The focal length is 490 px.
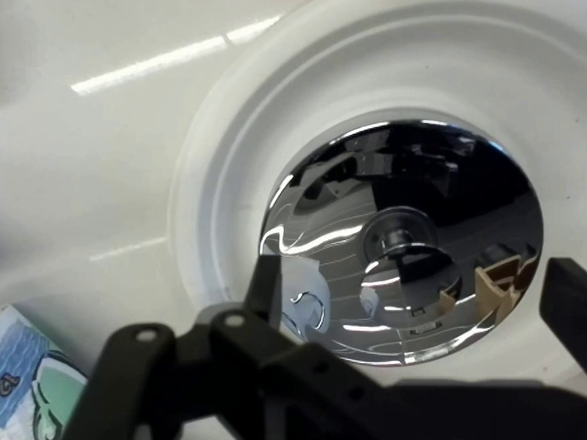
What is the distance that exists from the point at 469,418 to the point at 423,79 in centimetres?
14.6

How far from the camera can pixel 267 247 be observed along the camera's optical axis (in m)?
0.227

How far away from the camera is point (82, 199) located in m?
0.226

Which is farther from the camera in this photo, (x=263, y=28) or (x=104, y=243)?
(x=104, y=243)

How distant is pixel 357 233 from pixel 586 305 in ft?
0.343

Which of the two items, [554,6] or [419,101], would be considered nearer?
[554,6]

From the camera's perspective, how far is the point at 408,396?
0.086 m

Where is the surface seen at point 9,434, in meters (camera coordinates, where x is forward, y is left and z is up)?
(0.209, 0.118, -0.090)

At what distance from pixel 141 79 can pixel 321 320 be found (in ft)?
0.441

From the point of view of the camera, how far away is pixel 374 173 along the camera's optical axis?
20.6 centimetres

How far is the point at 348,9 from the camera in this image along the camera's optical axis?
171 millimetres

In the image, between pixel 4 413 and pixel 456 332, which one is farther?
pixel 456 332

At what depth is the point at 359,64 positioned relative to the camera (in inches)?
7.53

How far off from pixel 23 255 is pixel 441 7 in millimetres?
215

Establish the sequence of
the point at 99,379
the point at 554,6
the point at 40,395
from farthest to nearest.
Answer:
the point at 40,395, the point at 554,6, the point at 99,379

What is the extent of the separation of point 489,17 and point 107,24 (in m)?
0.144

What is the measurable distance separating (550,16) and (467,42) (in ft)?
0.097

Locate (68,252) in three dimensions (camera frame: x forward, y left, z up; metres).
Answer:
(0.238, 0.107, -0.016)

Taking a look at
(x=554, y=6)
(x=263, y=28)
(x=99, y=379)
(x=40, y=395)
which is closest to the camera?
(x=99, y=379)

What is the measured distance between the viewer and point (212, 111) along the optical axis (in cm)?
18.8

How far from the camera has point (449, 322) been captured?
236 mm

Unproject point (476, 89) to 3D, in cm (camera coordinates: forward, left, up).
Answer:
(19.6, -7.5, 5.4)

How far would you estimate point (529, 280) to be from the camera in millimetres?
223
